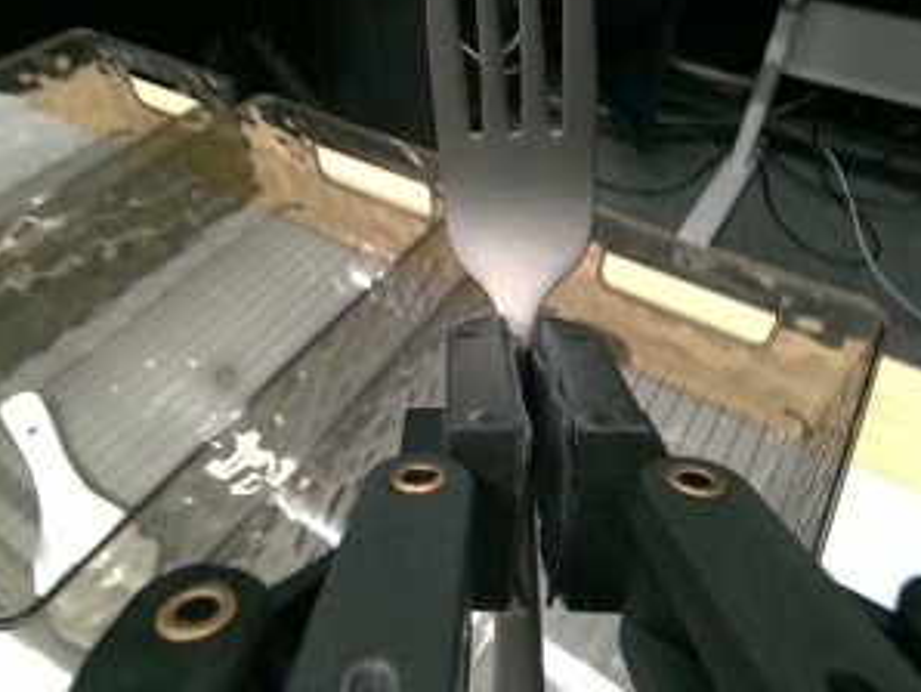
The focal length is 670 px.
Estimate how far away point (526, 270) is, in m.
0.109
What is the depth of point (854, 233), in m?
1.339
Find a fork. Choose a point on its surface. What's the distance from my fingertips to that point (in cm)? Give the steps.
Where the fingertips would meet: pixel (503, 360), depth ≈ 11.2 cm
Fork: pixel (517, 165), depth ≈ 10.7 cm
Ahead = object depth − fingertip depth = 10.7 − 11.2 = -0.5 cm
Right of the fingertips ≈ 0.2 cm
Down from the fingertips ≈ -3.1 cm
Total distance = √(ahead² + right² + down²) = √((-0.5)² + 0.2² + (-3.1)²) = 3.1 cm
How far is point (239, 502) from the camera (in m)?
0.252
